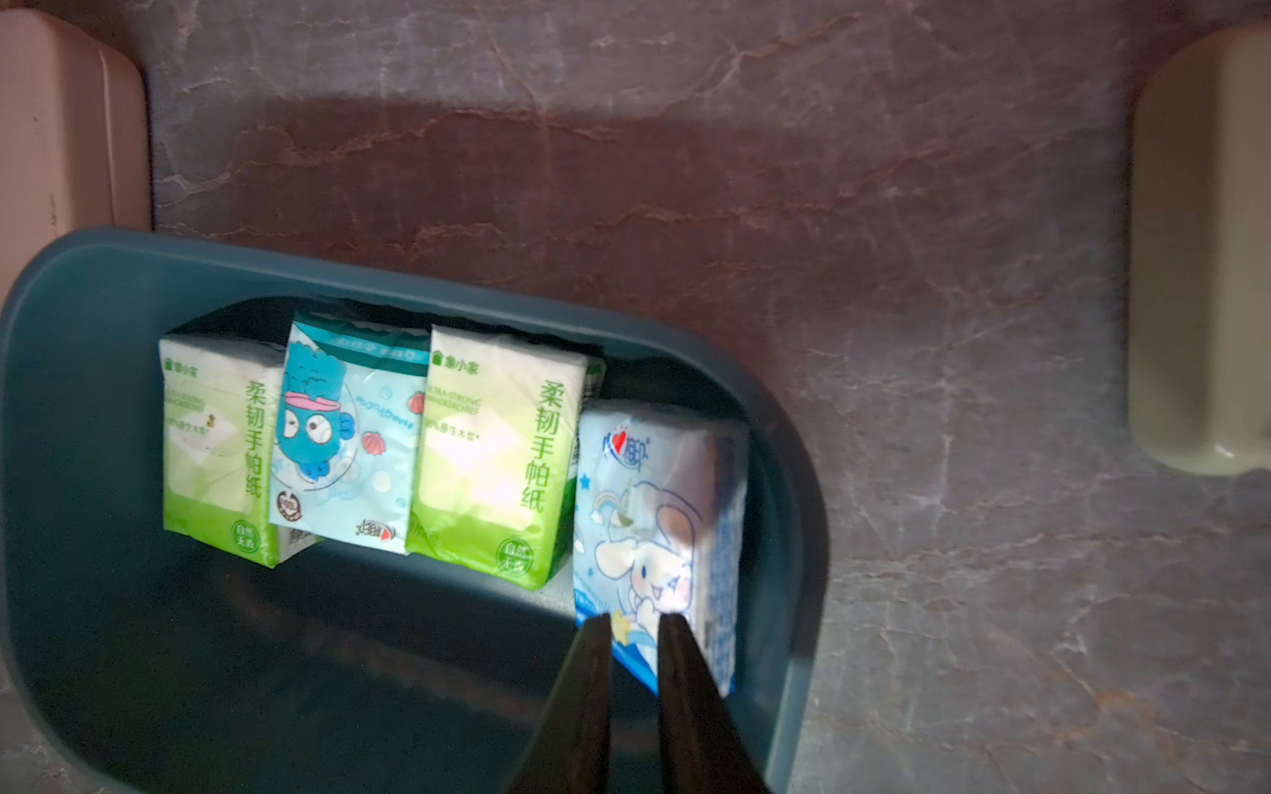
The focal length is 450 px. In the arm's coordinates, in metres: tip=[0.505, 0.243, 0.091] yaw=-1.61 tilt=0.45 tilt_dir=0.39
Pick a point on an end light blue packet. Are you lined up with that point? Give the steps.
End light blue packet: at (660, 508)
Going straight down, the gripper lands at: (651, 576)
Gap right in the image ≈ 0.002 m
Gap up in the image ≈ 0.018 m
Image right, in the arm's axes = (cos(yaw), sin(yaw)) = (cos(-1.61), sin(-1.61)) = (-0.039, -0.999)
Image up, in the arm's axes = (-sin(yaw), cos(yaw)) = (0.999, -0.039)
Move = gap right * image right + gap up * image up = 0.002 * (-0.039, -0.999) + 0.018 * (0.999, -0.039) = (0.018, -0.003) m
Target = tip + move = (0.505, 0.243) + (0.018, -0.003) = (0.523, 0.240) m
Distance to move = sqrt(0.018^2 + (-0.003)^2) = 0.018 m
Lined up (within 0.02 m)? 0.018 < 0.02, so yes
